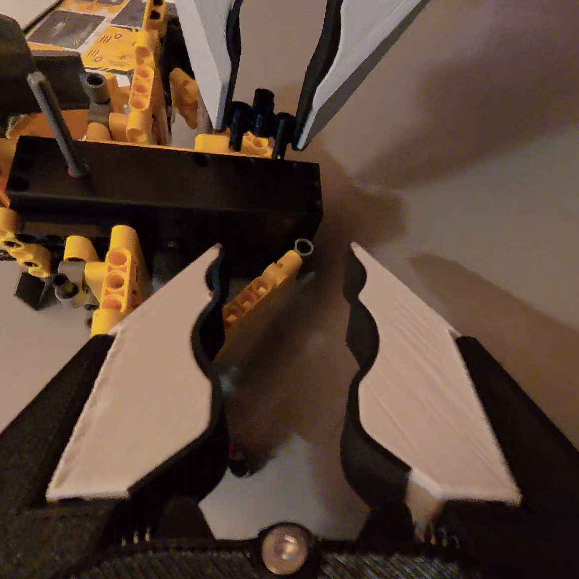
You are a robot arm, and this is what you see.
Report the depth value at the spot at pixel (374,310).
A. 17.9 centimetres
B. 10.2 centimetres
B. 10.2 centimetres
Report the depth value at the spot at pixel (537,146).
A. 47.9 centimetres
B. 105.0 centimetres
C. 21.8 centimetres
C. 21.8 centimetres
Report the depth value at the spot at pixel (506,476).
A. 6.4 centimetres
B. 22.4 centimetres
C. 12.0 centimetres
A. 6.4 centimetres
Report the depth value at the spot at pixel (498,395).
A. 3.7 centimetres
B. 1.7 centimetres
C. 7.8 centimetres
C. 7.8 centimetres
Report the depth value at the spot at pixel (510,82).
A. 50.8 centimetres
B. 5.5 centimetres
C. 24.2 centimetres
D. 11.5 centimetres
C. 24.2 centimetres
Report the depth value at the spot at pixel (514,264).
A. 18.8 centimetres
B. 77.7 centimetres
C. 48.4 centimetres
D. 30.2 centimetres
A. 18.8 centimetres
